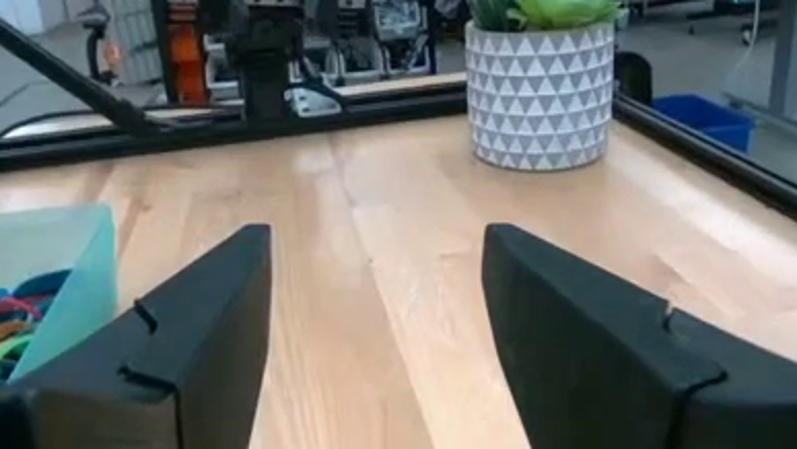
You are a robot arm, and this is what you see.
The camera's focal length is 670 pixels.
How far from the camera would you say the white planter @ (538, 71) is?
56.2 centimeters.
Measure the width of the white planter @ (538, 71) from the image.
12.1 centimeters.
